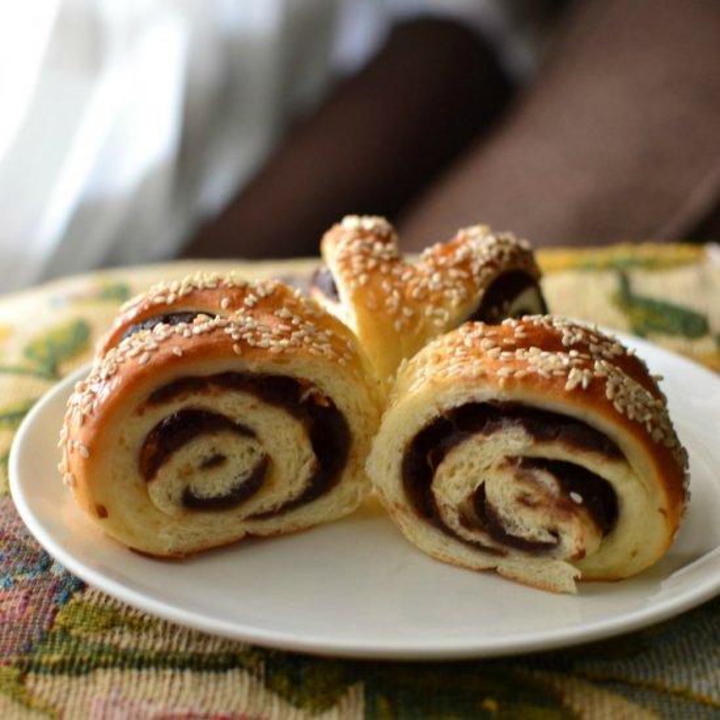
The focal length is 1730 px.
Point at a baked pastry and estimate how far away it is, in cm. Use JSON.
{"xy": [223, 424], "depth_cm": 37.1}
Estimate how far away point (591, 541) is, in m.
0.354
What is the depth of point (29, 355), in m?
0.474
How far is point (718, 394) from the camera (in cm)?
42.9
